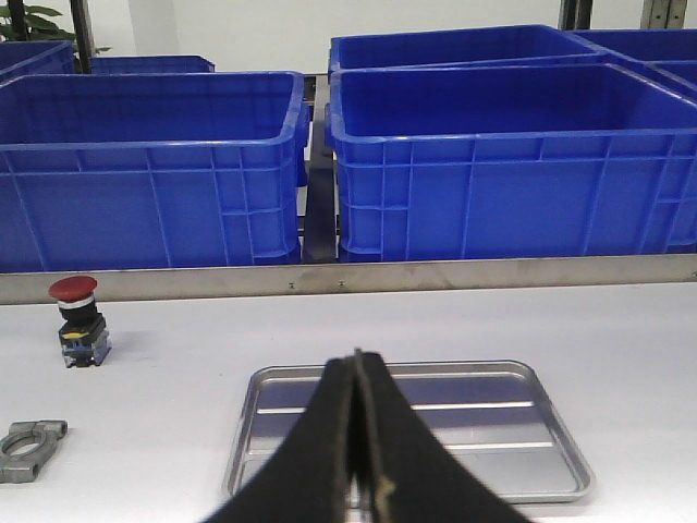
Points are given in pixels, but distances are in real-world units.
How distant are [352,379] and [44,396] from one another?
444 millimetres

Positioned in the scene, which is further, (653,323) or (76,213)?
(76,213)

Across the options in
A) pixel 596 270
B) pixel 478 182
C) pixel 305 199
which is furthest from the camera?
pixel 305 199

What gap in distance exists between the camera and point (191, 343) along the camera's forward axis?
0.521m

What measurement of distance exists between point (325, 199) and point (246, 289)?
204 mm

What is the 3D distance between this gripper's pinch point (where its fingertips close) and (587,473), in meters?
0.299

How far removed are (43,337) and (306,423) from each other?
54.2cm

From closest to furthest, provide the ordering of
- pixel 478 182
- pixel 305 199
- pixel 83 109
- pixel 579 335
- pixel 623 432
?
pixel 623 432 → pixel 579 335 → pixel 478 182 → pixel 305 199 → pixel 83 109

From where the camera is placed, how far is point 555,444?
1.253 feet

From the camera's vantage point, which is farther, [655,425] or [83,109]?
[83,109]

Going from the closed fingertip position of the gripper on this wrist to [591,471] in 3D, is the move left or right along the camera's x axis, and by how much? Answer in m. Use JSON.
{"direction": "right", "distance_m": 0.156}

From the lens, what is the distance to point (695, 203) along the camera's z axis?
1.913 ft

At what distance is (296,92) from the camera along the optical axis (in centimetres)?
70.3

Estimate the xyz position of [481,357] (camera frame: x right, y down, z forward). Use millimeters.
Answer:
(124, 98, 487)

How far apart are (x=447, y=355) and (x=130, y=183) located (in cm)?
36.1

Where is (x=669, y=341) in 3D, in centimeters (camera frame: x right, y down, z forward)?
(30.2, 8.6, 50.5)

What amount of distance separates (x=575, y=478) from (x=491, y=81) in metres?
0.622

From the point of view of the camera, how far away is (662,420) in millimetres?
406

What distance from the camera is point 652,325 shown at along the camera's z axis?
20.96 inches

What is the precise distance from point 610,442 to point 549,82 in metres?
0.601

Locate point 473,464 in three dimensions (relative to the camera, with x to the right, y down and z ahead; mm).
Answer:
(87, 146, 367)

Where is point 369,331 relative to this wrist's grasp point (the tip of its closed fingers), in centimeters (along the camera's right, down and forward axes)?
(2.1, 5.0, 41.7)

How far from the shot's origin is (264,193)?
0.567 m

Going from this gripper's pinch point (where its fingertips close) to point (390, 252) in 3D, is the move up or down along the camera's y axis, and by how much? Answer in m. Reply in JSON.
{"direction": "up", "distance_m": 0.028}

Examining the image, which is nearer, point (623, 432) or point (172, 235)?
point (623, 432)

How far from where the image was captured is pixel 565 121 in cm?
85.4

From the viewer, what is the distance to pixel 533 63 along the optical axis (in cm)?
82.3
